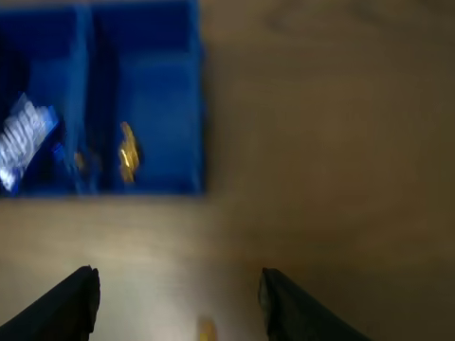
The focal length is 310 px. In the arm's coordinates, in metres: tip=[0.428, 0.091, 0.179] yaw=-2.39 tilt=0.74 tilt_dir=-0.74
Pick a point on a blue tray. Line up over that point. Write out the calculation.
Blue tray: at (101, 60)
Where the gripper would land: (199, 257)
Offset right in the image ≈ -0.089 m
Offset up in the image ≈ 0.172 m
Image right, in the arm's axes = (cos(yaw), sin(yaw)) = (cos(-2.39), sin(-2.39)) = (-0.731, -0.683)
Image up, in the arm's axes = (-sin(yaw), cos(yaw)) = (0.683, -0.731)
Move = offset right × image right + offset up × image up = -0.089 × (-0.731, -0.683) + 0.172 × (0.683, -0.731) = (0.183, -0.065) m
New position = tip + move = (0.428, 0.091) + (0.183, -0.065) = (0.611, 0.026) m
Length of the move = √(0.183² + (-0.065)²) = 0.194 m
Lined up before the move (within 0.02 m)? 0.194 ≥ 0.02, so no
